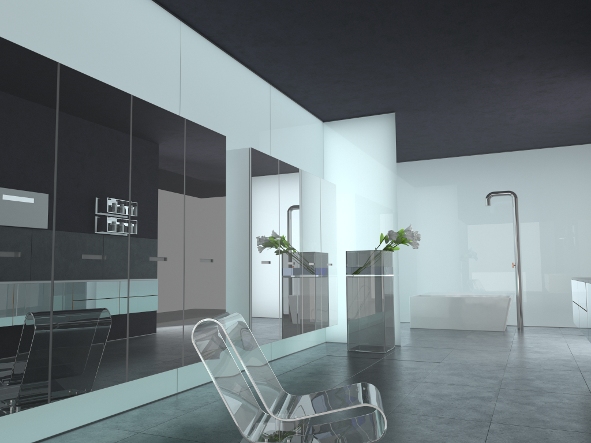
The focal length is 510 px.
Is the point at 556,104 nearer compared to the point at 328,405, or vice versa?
the point at 328,405

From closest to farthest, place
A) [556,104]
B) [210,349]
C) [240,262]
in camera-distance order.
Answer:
[210,349] < [240,262] < [556,104]

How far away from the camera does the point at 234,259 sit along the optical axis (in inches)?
225

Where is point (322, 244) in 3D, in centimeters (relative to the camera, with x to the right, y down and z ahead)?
(40, 18, 755)

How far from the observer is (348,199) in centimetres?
860

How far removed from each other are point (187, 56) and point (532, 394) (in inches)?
189

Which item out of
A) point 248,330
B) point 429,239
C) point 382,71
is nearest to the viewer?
point 248,330

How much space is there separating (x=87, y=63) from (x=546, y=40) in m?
4.92

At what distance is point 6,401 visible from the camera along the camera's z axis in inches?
117

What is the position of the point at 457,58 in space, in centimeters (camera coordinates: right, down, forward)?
(200, -215, 631)

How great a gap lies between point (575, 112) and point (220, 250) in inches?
265

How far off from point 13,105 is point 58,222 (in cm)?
76

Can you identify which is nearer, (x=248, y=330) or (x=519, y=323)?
(x=248, y=330)

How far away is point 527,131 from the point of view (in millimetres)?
9649

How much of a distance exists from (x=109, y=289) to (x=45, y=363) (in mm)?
686

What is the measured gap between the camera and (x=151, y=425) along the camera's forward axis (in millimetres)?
3955

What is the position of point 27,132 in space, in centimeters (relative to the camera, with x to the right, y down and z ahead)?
(-165, -62, 316)

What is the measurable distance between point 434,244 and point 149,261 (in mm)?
8761

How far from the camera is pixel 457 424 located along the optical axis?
3.91 m

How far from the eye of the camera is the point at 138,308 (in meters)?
3.98

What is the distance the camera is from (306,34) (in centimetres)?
565

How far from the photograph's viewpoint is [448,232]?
11611 mm

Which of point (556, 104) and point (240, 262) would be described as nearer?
point (240, 262)
